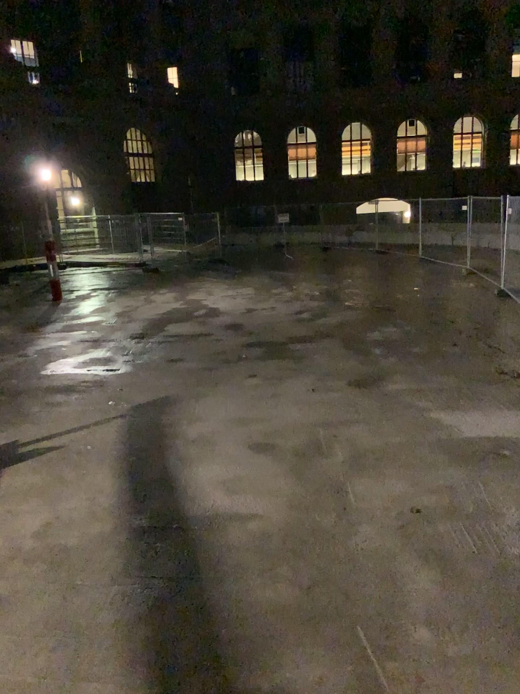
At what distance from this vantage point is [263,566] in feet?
10.9

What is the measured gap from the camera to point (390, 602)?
3.02 metres

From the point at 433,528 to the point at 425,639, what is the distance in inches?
36.0

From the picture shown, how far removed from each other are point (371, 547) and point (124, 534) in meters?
1.56

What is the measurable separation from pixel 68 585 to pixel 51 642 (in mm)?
408

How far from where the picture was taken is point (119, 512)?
3.96 metres

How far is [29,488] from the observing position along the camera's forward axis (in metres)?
4.36

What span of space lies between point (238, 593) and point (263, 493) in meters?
1.03

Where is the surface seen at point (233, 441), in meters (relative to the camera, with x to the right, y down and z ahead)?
(-0.22, 0.89, 4.98)

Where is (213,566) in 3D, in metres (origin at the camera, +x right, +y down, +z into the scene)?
(-0.26, 1.32, 3.36)

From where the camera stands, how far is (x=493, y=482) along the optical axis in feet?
13.4

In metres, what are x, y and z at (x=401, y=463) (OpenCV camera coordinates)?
(1.09, 0.96, 4.43)

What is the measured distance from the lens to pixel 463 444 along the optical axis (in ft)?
15.3

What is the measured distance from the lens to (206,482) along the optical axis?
430 centimetres

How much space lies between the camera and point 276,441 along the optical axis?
195 inches

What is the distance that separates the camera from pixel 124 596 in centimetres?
316
